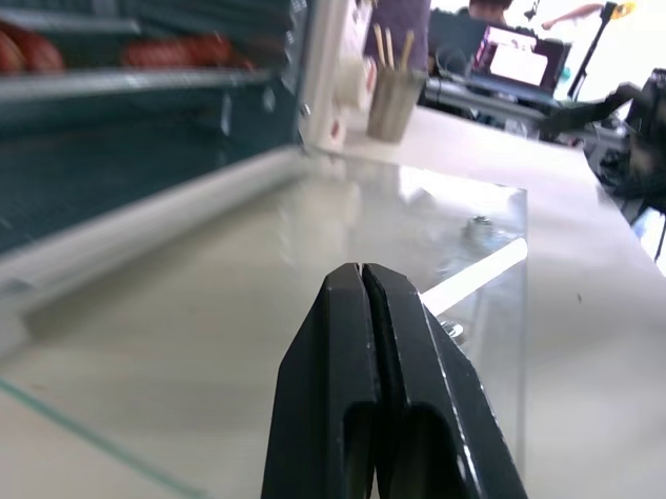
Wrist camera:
Q1. Depth reading at the surface at (3, 334)?
A1. 0.16 m.

Q2. The surface at (3, 371) and the surface at (358, 33): which is further from the camera?
A2. The surface at (358, 33).

Q3. Which is farther out, the surface at (242, 174) or the surface at (342, 272)?
A3. The surface at (242, 174).

Q4. Tell me how far it is between the surface at (583, 308) and the surface at (242, 174).
A4. 0.24 m.

Q5. Measure the surface at (112, 216) to the surface at (342, 272), straight line.
A5. 0.14 m.

